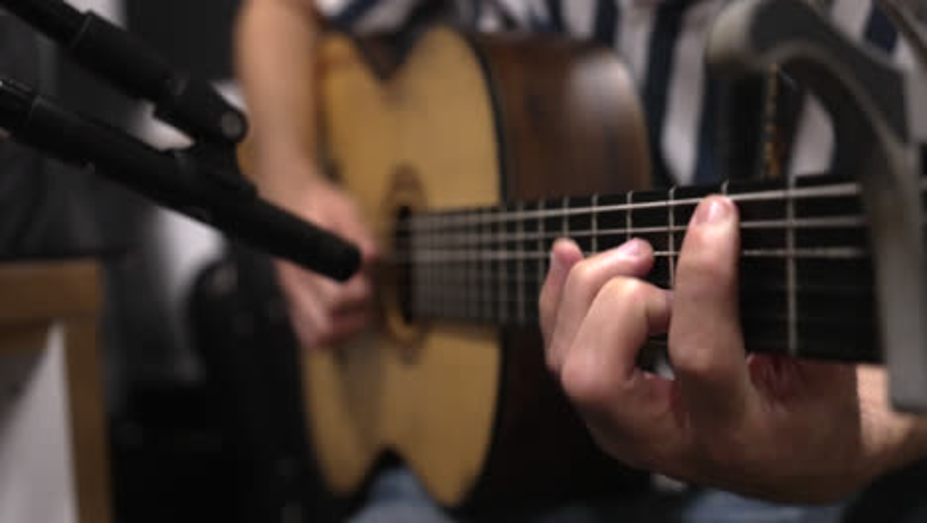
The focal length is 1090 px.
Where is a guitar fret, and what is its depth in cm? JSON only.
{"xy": [791, 274], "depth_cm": 34.0}
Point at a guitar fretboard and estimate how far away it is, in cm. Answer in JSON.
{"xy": [773, 260], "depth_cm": 34.6}
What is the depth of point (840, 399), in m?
0.387
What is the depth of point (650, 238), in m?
0.384
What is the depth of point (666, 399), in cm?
39.7
